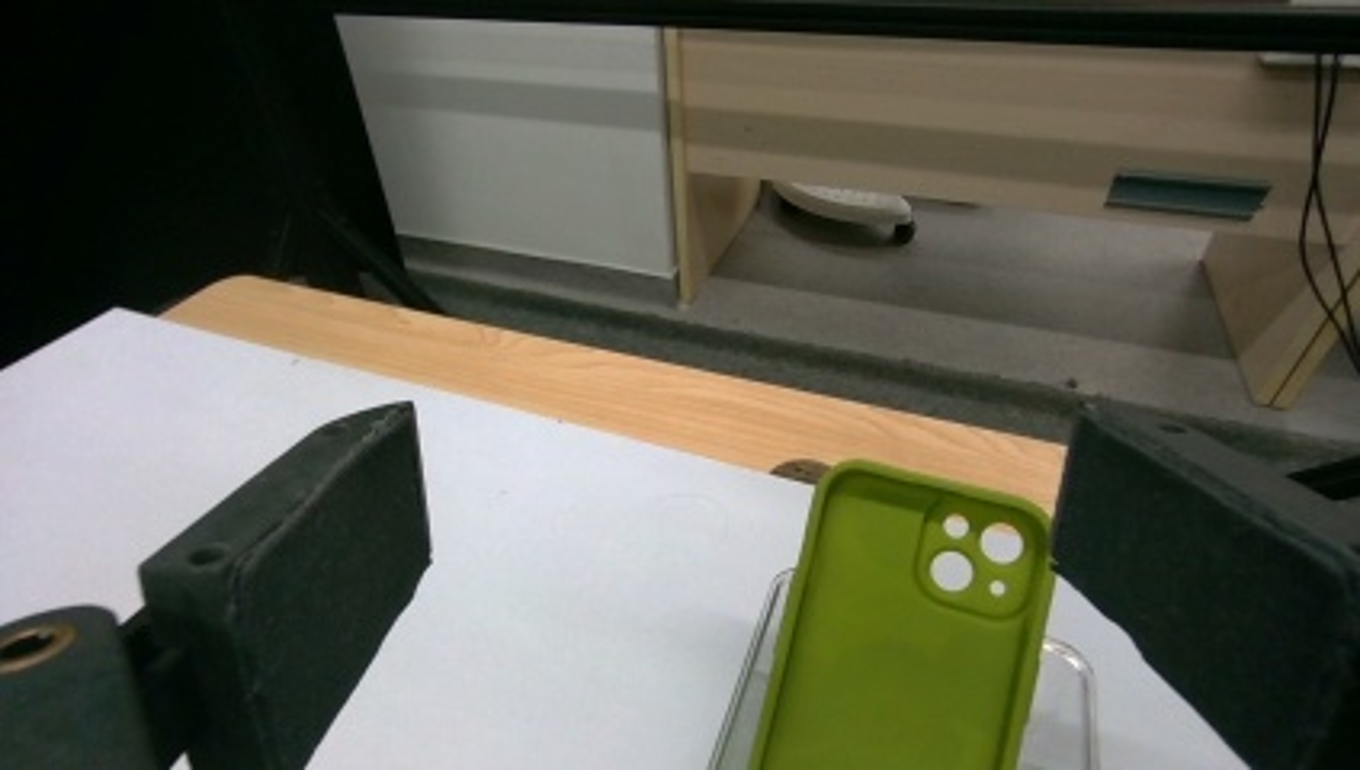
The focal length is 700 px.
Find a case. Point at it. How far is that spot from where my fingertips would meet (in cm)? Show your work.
Where the fingertips would meet: pixel (733, 424), depth: about 11.2 cm
Case: pixel (906, 627), depth: about 22.4 cm
Ahead = object depth - fingertip depth = 22.4 - 11.2 = 11.2 cm
Right of the fingertips: about 6.5 cm
Down from the fingertips: about 7.2 cm
Straight-line distance = sqrt(ahead^2 + right^2 + down^2) = sqrt(11.2^2 + 6.5^2 + 7.2^2) = 14.8 cm
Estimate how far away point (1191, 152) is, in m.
1.085
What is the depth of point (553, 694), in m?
0.285
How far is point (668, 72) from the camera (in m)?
1.316
